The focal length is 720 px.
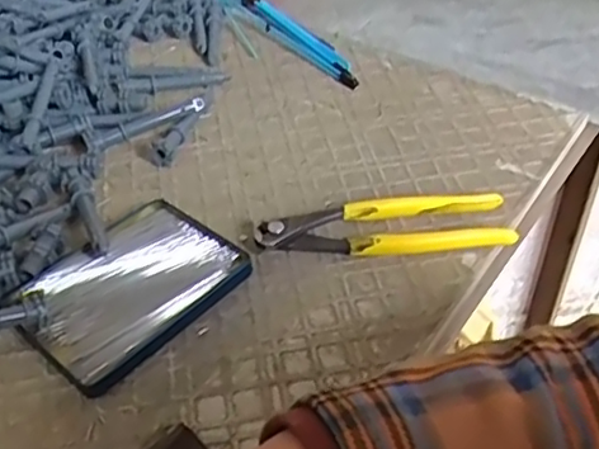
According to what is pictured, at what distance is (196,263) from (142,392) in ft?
0.304

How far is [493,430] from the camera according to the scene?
0.225 meters

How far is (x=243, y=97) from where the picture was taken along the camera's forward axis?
60.4 centimetres

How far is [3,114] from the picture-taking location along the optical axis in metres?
0.543

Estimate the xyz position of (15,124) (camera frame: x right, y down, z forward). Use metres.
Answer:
(-0.214, -0.075, 0.543)

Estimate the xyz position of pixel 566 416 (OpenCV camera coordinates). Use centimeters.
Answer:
(8.7, 6.3, 23.4)

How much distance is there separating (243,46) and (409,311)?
13.29 inches

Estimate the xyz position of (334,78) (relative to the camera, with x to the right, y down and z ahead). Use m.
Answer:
(0.030, -0.125, 0.613)

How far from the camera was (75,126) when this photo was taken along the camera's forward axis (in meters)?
0.550

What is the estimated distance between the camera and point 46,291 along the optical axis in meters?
0.437

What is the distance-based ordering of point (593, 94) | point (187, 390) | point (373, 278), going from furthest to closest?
point (593, 94)
point (373, 278)
point (187, 390)

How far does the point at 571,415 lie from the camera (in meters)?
0.235

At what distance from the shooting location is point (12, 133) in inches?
21.25

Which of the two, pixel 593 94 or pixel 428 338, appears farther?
pixel 593 94

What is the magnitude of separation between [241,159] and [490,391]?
34.4 centimetres

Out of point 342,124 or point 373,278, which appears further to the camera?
point 342,124

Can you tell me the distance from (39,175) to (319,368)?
252 millimetres

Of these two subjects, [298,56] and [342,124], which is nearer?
[342,124]

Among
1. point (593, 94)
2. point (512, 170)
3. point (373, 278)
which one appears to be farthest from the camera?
point (593, 94)

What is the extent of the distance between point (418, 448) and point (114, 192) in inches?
14.14

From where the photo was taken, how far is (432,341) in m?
0.415

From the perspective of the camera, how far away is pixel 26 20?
1.987 feet

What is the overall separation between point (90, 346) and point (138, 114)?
0.232 metres
